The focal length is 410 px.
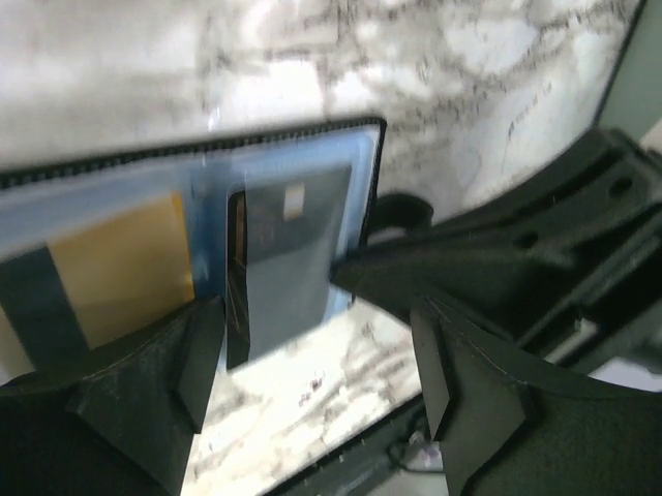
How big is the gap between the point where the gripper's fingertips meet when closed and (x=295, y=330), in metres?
0.045

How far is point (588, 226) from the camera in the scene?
0.132m

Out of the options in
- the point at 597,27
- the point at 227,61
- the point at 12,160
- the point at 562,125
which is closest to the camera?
the point at 12,160

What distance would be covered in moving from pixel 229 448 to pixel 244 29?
207 mm

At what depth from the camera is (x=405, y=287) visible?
17.6 cm

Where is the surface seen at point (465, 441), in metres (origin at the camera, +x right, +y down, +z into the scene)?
(0.030, 0.043, 0.092)

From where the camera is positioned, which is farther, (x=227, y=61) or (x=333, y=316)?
(x=333, y=316)

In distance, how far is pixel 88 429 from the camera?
0.067 meters

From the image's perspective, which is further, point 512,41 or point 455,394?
point 512,41

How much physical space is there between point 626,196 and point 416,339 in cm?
8.2

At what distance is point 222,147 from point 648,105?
1.019 feet

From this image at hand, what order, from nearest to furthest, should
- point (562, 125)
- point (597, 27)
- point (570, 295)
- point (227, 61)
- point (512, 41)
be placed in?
1. point (227, 61)
2. point (570, 295)
3. point (512, 41)
4. point (597, 27)
5. point (562, 125)

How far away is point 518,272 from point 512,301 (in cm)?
1.7

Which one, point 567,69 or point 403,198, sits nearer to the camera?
point 403,198

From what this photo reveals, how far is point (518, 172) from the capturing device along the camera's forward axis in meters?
0.281

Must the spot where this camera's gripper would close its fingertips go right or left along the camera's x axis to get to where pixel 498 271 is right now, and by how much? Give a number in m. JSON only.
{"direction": "right", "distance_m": 0.072}

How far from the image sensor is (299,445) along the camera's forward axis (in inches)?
10.93

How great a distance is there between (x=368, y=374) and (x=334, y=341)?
6.8 cm

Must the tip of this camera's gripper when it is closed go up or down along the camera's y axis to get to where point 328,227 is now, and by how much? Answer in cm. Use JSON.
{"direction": "up", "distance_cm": 2.9}

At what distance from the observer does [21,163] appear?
0.324 ft

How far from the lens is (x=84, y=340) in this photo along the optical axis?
0.114 m

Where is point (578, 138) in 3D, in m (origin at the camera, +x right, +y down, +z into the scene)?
(0.096, -0.045, 0.157)

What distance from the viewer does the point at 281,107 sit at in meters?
0.137

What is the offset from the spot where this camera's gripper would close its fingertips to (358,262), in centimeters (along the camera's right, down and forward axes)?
(1.7, -1.5, 2.7)

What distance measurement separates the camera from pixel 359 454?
36.2 cm

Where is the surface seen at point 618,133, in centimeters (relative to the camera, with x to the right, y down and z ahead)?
(10.9, -4.6, 15.3)

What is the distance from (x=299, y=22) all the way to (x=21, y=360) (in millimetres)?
125
